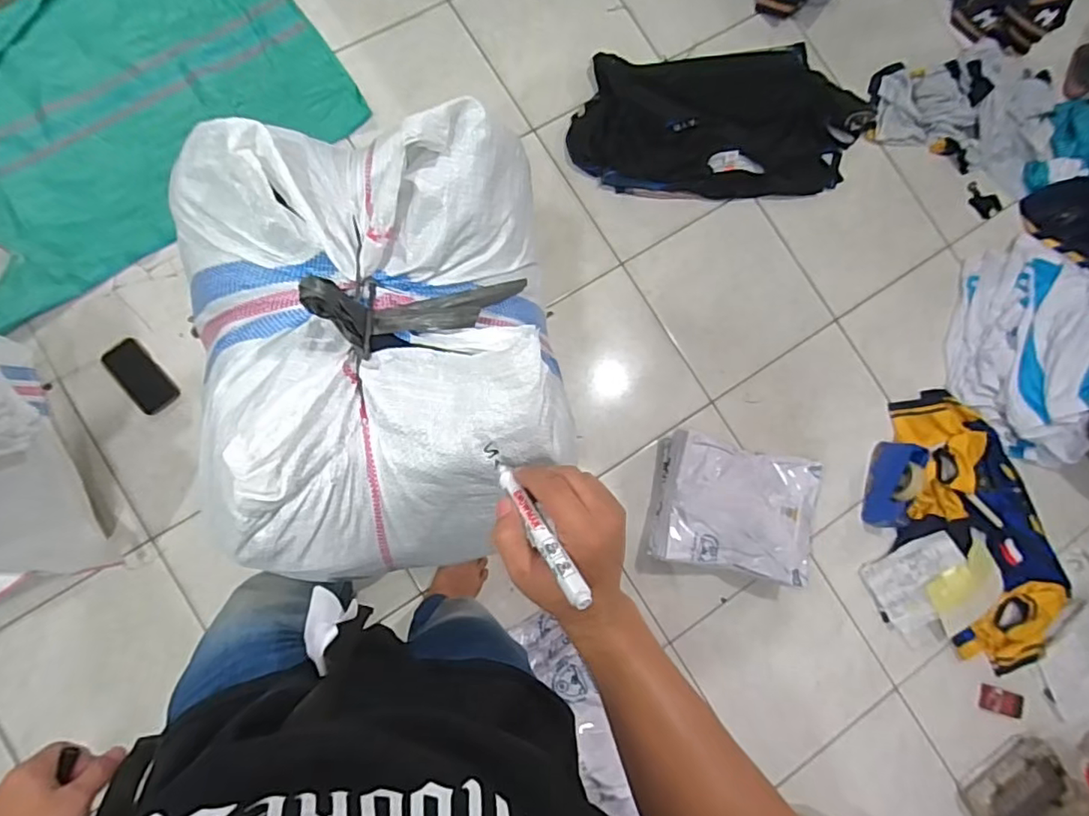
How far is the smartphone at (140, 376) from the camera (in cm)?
125.9
